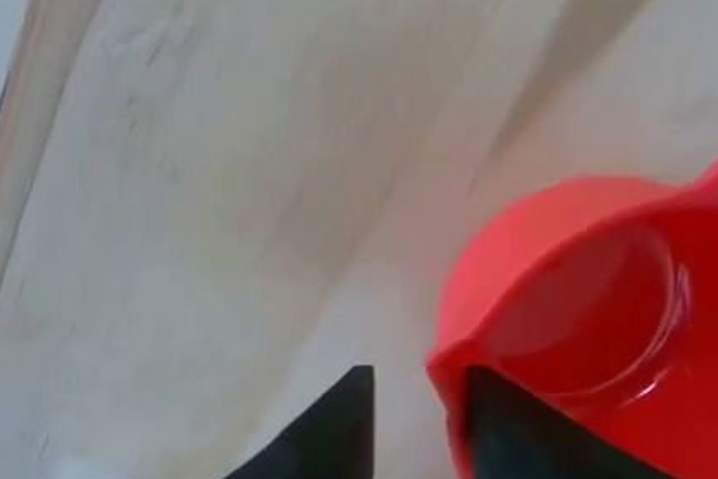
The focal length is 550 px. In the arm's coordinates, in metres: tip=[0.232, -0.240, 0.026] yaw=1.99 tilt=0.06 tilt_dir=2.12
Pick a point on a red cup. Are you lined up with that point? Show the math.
Red cup: pixel (675, 326)
Going straight down, the gripper lands at: (404, 317)
Gap right in the picture ≈ 0.068 m
Gap up in the picture ≈ 0.002 m
Picture right, in the arm's axes = (cos(yaw), sin(yaw)) = (cos(1.99), sin(1.99)) = (-0.407, 0.913)
Picture up, in the arm's axes = (-sin(yaw), cos(yaw)) = (-0.913, -0.407)
Move = gap right · picture right + gap up · picture up = 0.068 · (-0.407, 0.913) + 0.002 · (-0.913, -0.407) = (-0.030, 0.061) m
Goal = tip + move = (0.232, -0.240) + (-0.030, 0.061) = (0.202, -0.179) m
Distance to move = √((-0.030)² + 0.061²) = 0.068 m
Lined up (within 0.02 m)? 0.068 ≥ 0.02, so no
